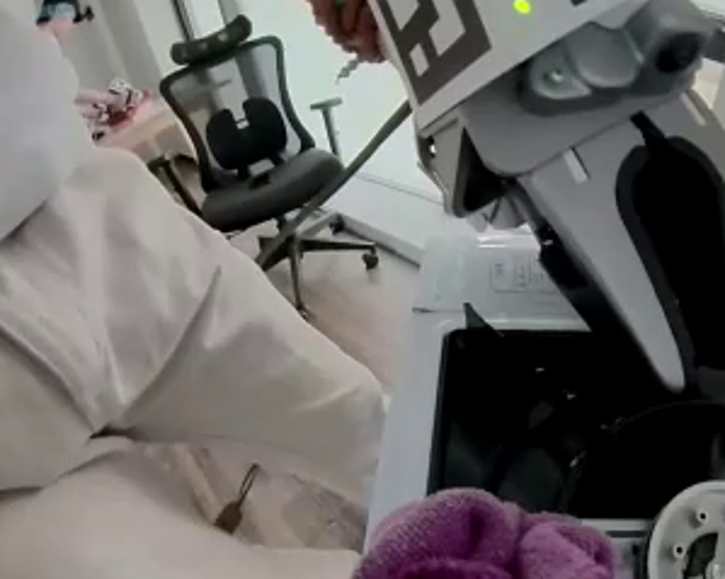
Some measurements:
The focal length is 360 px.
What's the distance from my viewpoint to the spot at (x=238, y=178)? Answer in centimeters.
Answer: About 156.7 cm.
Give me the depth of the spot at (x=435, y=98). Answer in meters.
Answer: I'd estimate 0.119 m.
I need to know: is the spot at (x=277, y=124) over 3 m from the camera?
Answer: no
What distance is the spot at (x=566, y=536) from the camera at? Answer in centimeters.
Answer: About 6.4 cm.
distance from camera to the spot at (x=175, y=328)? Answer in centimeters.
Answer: 28.6 cm from the camera.
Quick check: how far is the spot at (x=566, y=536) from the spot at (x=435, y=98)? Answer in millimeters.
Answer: I'd say 135 mm.
